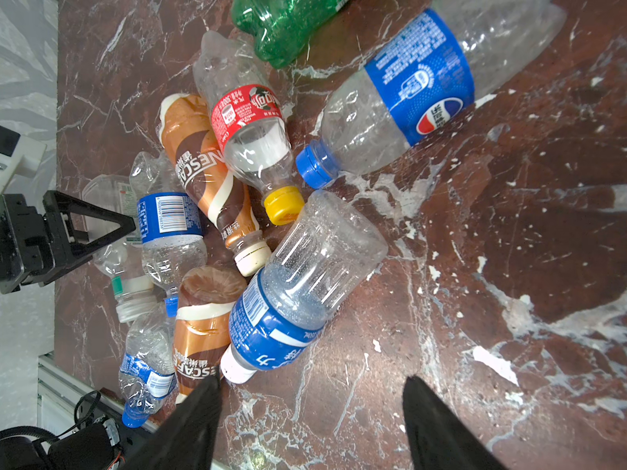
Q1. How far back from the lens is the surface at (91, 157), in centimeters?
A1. 43.7 cm

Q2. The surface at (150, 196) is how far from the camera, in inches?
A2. 10.0 in

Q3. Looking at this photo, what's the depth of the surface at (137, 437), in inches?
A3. 13.5 in

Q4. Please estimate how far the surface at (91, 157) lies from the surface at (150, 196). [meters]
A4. 0.295 m

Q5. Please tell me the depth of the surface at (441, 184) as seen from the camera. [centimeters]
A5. 18.4 cm

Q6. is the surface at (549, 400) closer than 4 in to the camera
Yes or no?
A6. no

